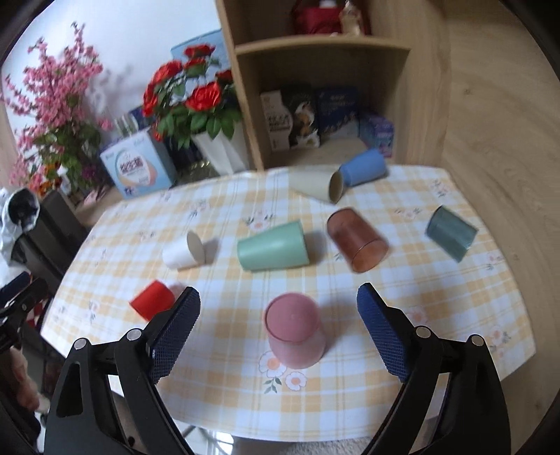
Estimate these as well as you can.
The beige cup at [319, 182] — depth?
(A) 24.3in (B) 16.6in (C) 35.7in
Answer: B
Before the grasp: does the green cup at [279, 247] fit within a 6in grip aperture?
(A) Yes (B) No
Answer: A
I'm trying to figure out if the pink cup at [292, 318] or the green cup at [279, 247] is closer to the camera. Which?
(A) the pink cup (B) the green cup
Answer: A
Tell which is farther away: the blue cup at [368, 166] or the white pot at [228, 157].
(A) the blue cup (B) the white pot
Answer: B
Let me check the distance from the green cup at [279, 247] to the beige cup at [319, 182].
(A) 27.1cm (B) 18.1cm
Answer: B
